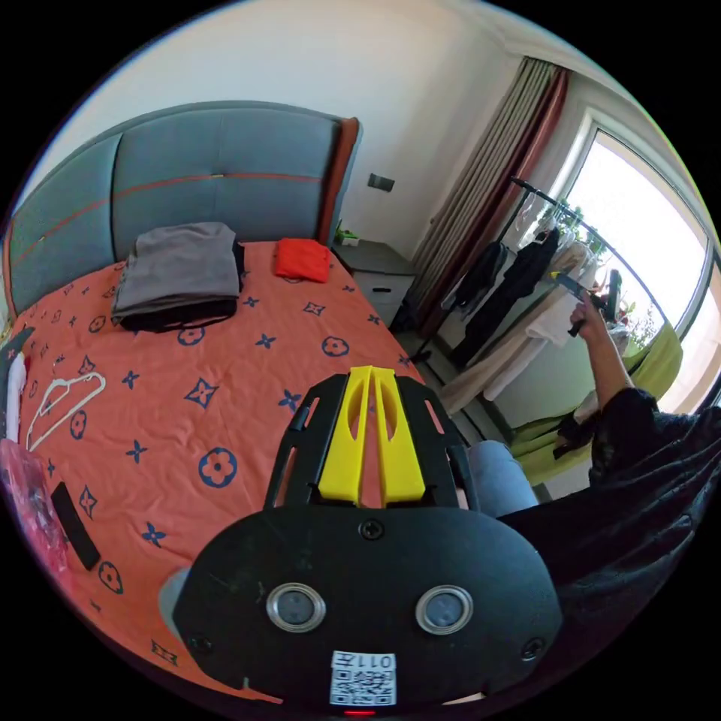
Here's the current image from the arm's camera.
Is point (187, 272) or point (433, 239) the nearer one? point (187, 272)
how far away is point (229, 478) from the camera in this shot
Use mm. 331
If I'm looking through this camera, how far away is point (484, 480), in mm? 472
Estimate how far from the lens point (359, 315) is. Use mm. 782
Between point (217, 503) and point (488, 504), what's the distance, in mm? 605
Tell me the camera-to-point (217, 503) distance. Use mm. 291
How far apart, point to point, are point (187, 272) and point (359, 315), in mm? 606
